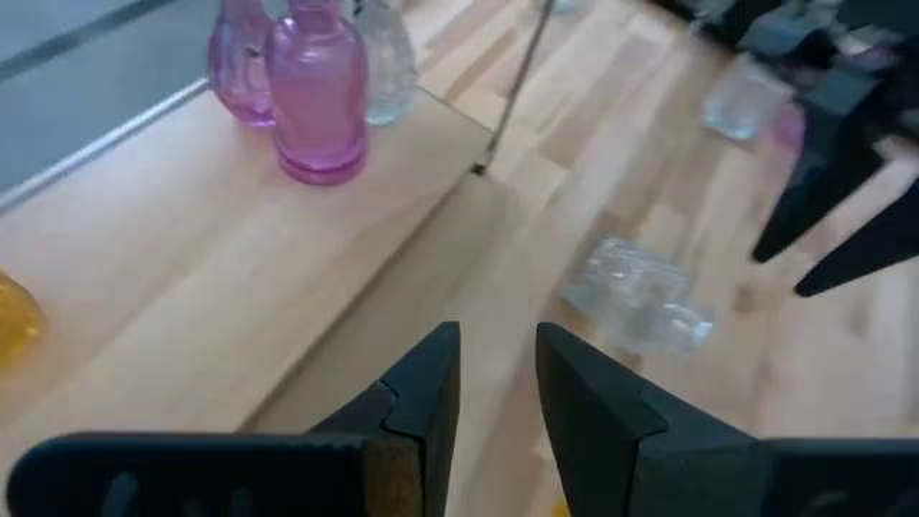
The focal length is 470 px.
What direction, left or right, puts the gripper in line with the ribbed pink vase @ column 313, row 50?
The ribbed pink vase @ column 313, row 50? left.
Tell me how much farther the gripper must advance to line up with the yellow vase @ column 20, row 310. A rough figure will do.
Approx. 0.12 metres.
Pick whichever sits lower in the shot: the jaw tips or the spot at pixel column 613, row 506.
The spot at pixel column 613, row 506 is lower in the shot.
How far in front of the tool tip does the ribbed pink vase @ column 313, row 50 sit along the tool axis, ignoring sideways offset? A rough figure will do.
About 0.18 metres along the axis.
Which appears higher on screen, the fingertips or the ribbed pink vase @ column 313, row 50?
The ribbed pink vase @ column 313, row 50 is higher in the camera image.
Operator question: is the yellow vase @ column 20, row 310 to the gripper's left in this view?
Yes.
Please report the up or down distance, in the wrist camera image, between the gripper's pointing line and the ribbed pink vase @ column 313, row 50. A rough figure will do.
About 0.08 metres up.
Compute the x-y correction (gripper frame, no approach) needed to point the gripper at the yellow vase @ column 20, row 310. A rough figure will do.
It's 0.24 metres left and 0.05 metres down.
